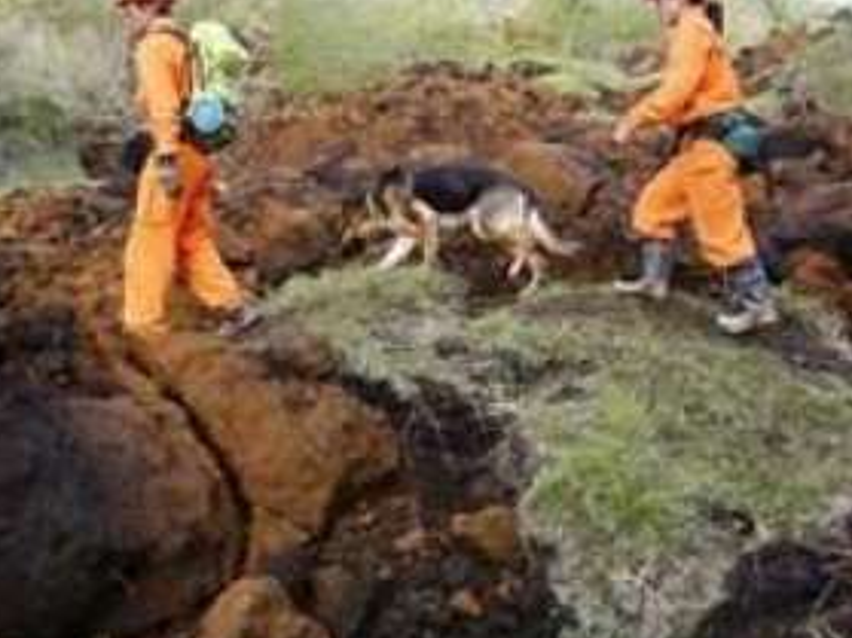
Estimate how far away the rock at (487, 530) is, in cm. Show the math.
Endpoints: (450, 534), (523, 534)
Actual size ≈ 21.1 cm
Apparent size = 523 − 450 = 73 px
Focal length ≈ 1440 px
Depth = focal length × actual size ÷ apparent size = 1440 × 21.1 ÷ 73 = 416.2 cm
